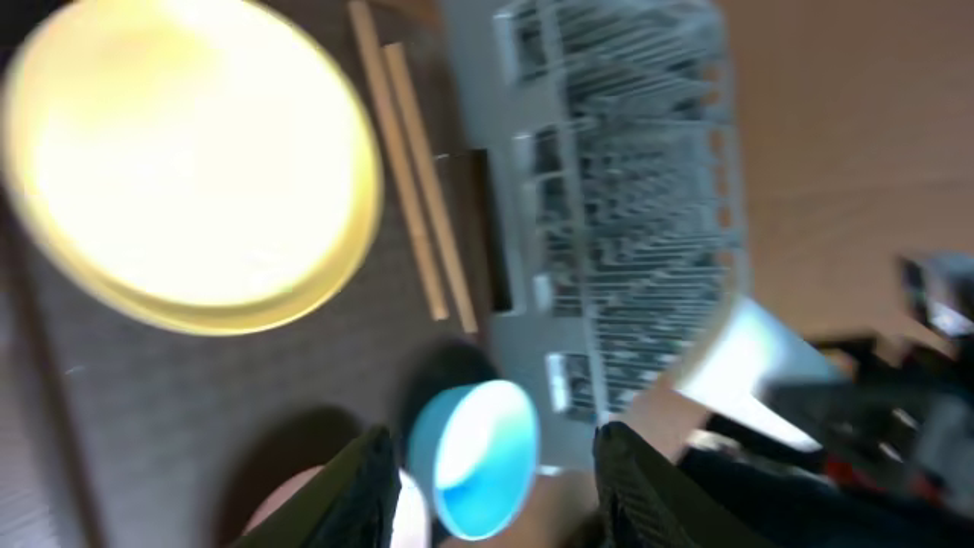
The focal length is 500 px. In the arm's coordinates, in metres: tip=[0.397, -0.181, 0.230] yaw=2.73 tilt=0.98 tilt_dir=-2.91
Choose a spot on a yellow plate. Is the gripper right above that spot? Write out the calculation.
Yellow plate: at (194, 175)
Going straight down, the gripper lands at: (131, 356)
Gap right in the image ~ 0.024 m
Gap up in the image ~ 0.097 m
Image right, in the arm's axes = (cos(yaw), sin(yaw)) = (cos(2.73), sin(2.73)) = (-0.916, 0.400)
Image up, in the arm's axes = (-sin(yaw), cos(yaw)) = (-0.400, -0.916)
Move = gap right * image right + gap up * image up = 0.024 * (-0.916, 0.400) + 0.097 * (-0.400, -0.916) = (-0.061, -0.079) m
Goal = tip + move = (0.397, -0.181) + (-0.061, -0.079) = (0.336, -0.260) m
Length of the move = sqrt((-0.061)**2 + (-0.079)**2) = 0.100 m
Lined up (within 0.02 m)? 0.100 >= 0.02, so no
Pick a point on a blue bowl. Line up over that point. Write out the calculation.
Blue bowl: at (472, 457)
Going straight down, the gripper lands at: (131, 356)
Gap right in the image ~ 0.258 m
Gap up in the image ~ -0.106 m
Image right, in the arm's axes = (cos(yaw), sin(yaw)) = (cos(2.73), sin(2.73)) = (-0.916, 0.400)
Image up, in the arm's axes = (-sin(yaw), cos(yaw)) = (-0.400, -0.916)
Move = gap right * image right + gap up * image up = 0.258 * (-0.916, 0.400) + (-0.106) * (-0.400, -0.916) = (-0.194, 0.200) m
Goal = tip + move = (0.397, -0.181) + (-0.194, 0.200) = (0.203, 0.019) m
Length of the move = sqrt((-0.194)**2 + 0.200**2) = 0.279 m
Lined up to begin with (within 0.02 m)? 0.279 >= 0.02, so no
